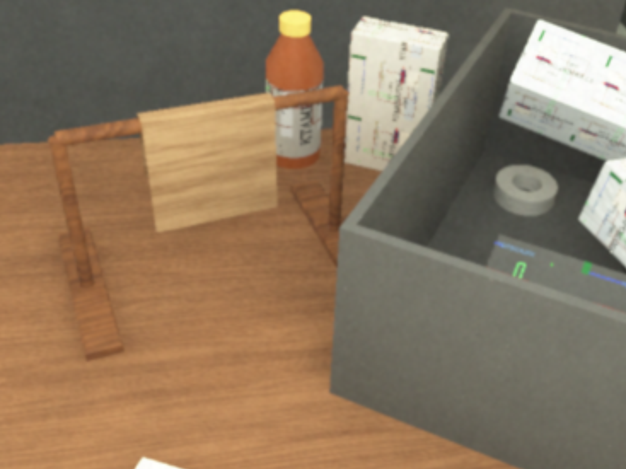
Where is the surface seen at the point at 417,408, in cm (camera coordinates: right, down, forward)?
(7.8, 13.1, 59.5)

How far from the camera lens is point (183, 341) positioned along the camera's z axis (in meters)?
0.67

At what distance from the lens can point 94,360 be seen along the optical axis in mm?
653

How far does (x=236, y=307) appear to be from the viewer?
0.70 meters

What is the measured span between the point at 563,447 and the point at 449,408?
84 mm

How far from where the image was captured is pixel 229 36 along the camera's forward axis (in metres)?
1.22

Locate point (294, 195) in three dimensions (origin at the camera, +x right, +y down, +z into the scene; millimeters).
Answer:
(-19, -40, 822)

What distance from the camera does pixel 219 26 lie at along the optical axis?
1203 millimetres

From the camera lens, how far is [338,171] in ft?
2.37

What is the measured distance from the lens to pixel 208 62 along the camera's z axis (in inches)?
48.74

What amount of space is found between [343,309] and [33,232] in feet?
1.18

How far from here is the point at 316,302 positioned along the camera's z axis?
2.329 feet

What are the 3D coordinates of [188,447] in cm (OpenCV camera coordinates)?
(-9.1, 15.7, 59.1)

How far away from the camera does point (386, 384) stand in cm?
59.5
